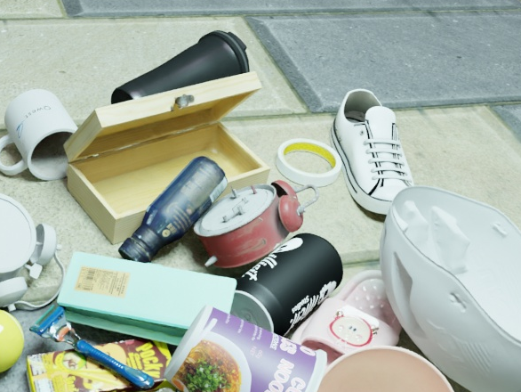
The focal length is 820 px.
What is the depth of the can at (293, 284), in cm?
93.5
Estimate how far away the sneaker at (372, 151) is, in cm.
117.2
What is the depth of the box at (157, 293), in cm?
87.5
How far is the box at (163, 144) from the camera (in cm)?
108.0
